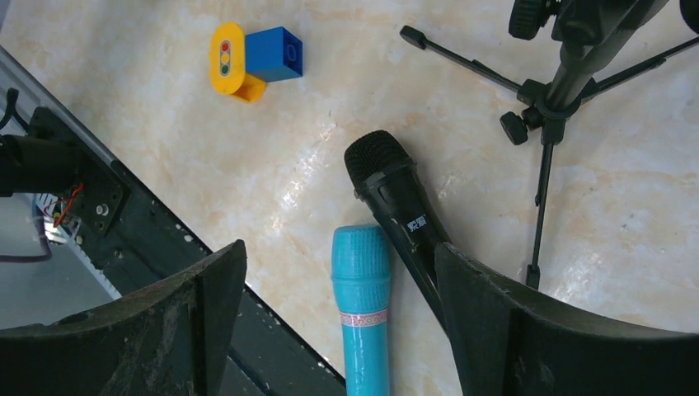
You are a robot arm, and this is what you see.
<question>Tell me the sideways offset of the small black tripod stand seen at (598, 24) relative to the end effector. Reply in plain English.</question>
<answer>About 5.7 centimetres to the right.</answer>
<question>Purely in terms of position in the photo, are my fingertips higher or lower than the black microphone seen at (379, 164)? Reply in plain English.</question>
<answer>The fingertips are lower in the photo.</answer>
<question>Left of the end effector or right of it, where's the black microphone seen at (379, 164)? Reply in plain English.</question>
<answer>From what I can see, right.</answer>
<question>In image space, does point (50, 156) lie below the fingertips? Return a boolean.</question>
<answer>False.</answer>
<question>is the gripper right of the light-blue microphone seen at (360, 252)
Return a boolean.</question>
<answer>false</answer>
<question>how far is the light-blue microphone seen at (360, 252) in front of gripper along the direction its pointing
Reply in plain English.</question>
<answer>Approximately 5.4 centimetres.</answer>
